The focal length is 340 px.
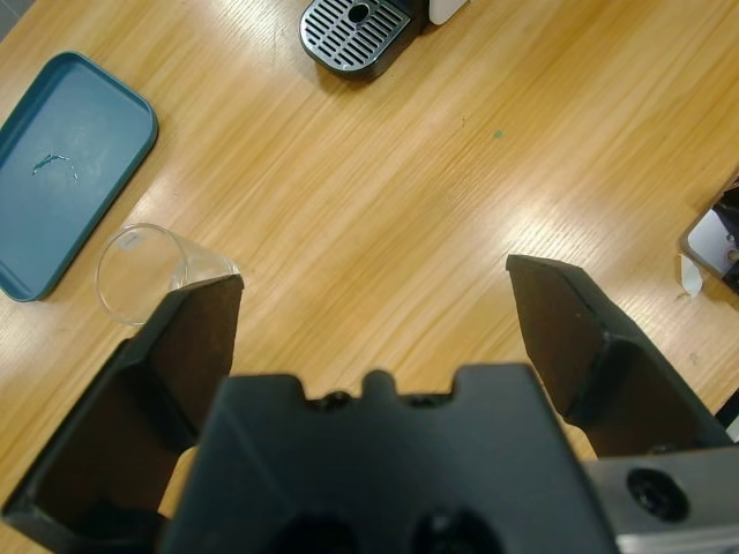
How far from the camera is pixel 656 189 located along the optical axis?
27.8cm

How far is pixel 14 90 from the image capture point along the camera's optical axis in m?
0.365

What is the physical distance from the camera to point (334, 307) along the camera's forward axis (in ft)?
1.000

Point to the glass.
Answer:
[144, 271]

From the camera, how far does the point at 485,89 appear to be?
0.301 metres

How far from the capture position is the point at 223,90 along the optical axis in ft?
1.090

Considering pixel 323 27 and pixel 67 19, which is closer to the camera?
pixel 323 27

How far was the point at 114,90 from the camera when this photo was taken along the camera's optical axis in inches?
13.56

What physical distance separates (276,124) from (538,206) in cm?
24.9

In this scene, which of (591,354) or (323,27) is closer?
(591,354)

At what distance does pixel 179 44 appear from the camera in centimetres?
34.2

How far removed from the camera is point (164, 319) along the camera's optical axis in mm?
83

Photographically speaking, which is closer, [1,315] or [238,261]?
[238,261]

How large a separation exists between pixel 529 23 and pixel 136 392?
0.395 m

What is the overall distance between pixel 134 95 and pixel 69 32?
0.144m

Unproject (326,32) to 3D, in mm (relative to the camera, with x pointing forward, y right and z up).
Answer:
(295, -44, 231)

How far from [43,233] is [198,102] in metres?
0.209

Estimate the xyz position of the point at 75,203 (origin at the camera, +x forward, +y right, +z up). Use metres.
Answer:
(0.340, -0.304, 0.096)
